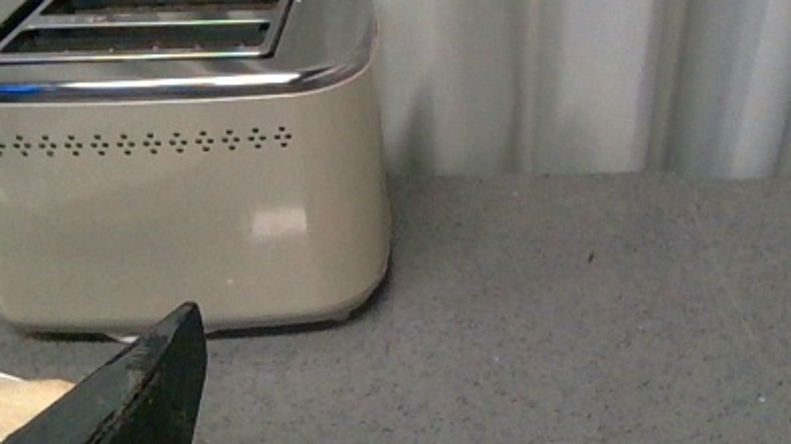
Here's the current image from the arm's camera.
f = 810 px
<question>If this image is rotated 90 degrees clockwise, would the toaster located at 154,144 end up below or above the gripper?</question>
<answer>above</answer>
<question>Would shoving the toaster located at 154,144 leftward bring it closer to the middle of the picture?</question>
<answer>no</answer>
